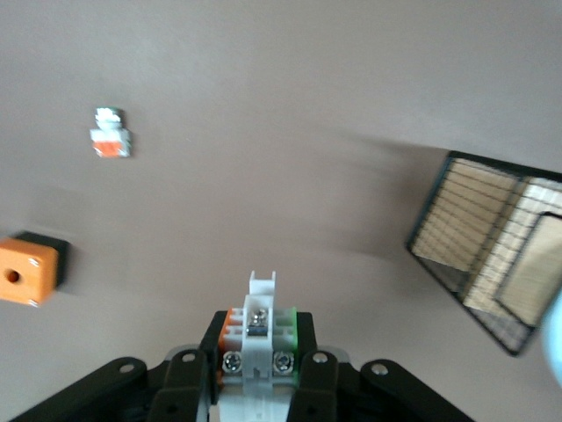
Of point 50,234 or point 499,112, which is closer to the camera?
point 499,112

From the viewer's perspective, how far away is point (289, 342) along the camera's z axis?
12.6cm

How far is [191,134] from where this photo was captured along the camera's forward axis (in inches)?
18.47

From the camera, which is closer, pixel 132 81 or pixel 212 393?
pixel 212 393

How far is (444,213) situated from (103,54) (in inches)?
19.55

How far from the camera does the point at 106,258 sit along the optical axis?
523mm

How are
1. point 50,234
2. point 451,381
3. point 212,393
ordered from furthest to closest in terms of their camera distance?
1. point 451,381
2. point 50,234
3. point 212,393

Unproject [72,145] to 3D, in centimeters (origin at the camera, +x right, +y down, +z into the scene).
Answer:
(-29.5, -9.7, 47.2)

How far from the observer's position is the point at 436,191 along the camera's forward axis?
0.489 meters

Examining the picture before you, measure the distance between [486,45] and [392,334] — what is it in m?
0.447

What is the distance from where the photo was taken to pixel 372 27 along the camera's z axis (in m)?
0.433

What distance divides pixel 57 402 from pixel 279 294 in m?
0.459

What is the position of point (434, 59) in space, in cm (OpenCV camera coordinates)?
(19.8, -20.4, 44.4)

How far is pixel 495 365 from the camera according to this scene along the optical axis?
58.8 centimetres

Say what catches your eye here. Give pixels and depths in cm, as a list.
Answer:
- terminal block (260, 327): 12.5 cm
- orange box (27, 272): 45.9 cm

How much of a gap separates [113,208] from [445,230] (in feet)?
1.530

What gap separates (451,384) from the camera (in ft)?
1.962

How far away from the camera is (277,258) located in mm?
525
